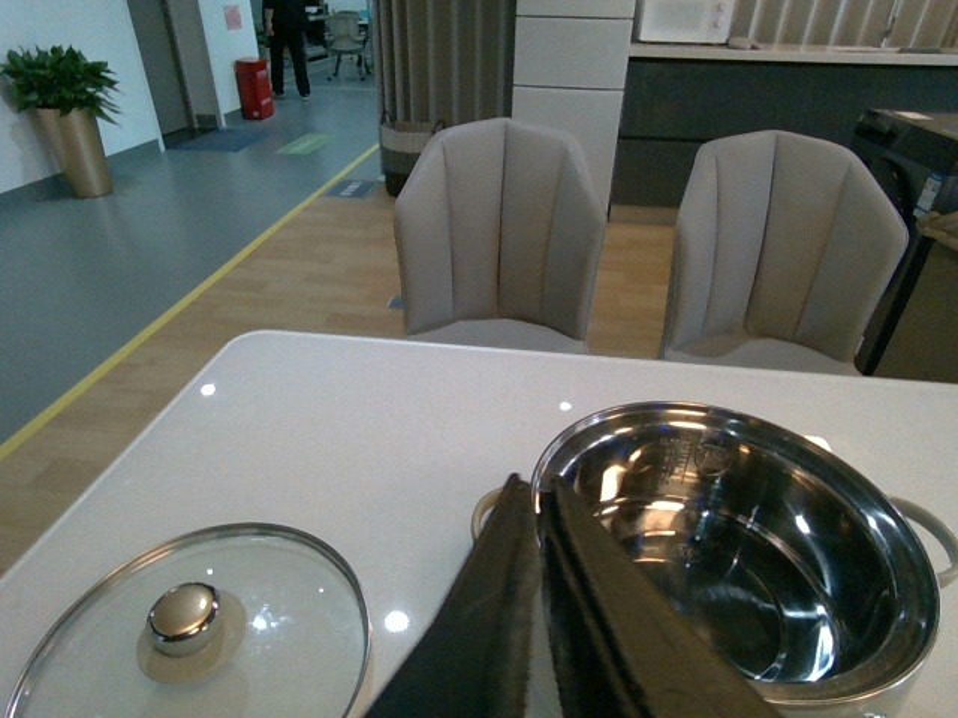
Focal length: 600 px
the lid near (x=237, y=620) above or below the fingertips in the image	below
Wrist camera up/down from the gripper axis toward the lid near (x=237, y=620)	down
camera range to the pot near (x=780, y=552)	439 mm
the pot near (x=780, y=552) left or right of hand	right
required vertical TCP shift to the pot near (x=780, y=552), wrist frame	down by 269 mm
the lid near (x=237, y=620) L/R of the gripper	left
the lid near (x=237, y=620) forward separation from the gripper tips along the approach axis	202 mm
